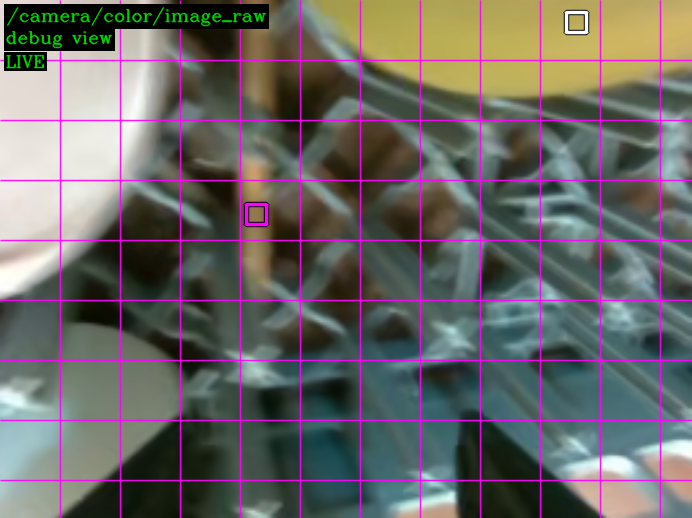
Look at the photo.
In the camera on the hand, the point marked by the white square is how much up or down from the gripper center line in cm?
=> 7.0 cm up in the tool frame.
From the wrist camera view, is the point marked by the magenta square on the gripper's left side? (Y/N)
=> Y
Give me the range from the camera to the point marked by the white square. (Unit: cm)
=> I'd say 7.8 cm.
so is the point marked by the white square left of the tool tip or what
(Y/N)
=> N
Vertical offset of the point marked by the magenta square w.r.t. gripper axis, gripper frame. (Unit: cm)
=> Should be 1.1 cm up.
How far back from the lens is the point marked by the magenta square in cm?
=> The depth is 17.8 cm.
